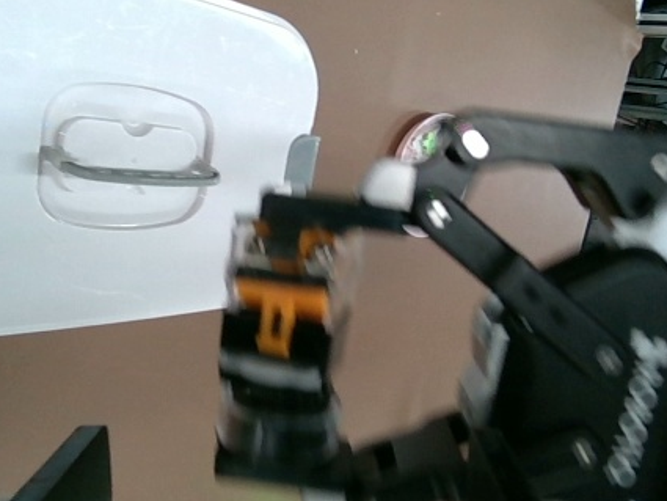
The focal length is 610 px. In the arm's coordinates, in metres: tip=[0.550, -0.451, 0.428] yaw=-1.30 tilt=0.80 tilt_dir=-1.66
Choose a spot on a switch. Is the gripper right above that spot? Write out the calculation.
Switch: pixel (278, 340)
Spot straight below the gripper: (261, 441)
Gap right in the picture ~ 0.008 m
Gap up in the picture ~ 0.029 m
Picture right, in the arm's axes = (cos(yaw), sin(yaw)) = (cos(-1.30), sin(-1.30)) = (0.267, -0.964)
Picture up, in the arm's axes = (-sin(yaw), cos(yaw)) = (0.964, 0.267)
Move = gap right * picture right + gap up * picture up = 0.008 * (0.267, -0.964) + 0.029 * (0.964, 0.267) = (0.030, 0.000) m
Target = tip + move = (0.550, -0.451) + (0.030, 0.000) = (0.580, -0.451) m
Distance to move = sqrt(0.030**2 + 0.000**2) = 0.030 m
Lined up (within 0.02 m)? 0.030 >= 0.02, so no
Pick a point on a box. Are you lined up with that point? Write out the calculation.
Box: pixel (10, 242)
Spot straight below the gripper: (261, 441)
Gap right in the picture ~ 0.015 m, ignoring height (the point only appears left of the landing spot because of the viewpoint)
Gap up in the picture ~ -0.013 m, ignoring height (the point only appears above the landing spot because of the viewpoint)
Picture right, in the arm's axes = (cos(yaw), sin(yaw)) = (cos(-1.30), sin(-1.30)) = (0.267, -0.964)
Picture up, in the arm's axes = (-sin(yaw), cos(yaw)) = (0.964, 0.267)
Move = gap right * picture right + gap up * picture up = 0.015 * (0.267, -0.964) + (-0.013) * (0.964, 0.267) = (-0.009, -0.018) m
Target = tip + move = (0.550, -0.451) + (-0.009, -0.018) = (0.541, -0.469) m
Distance to move = sqrt((-0.009)**2 + (-0.018)**2) = 0.02012 m
Lined up (within 0.02 m)? 0.02012 >= 0.02, so no
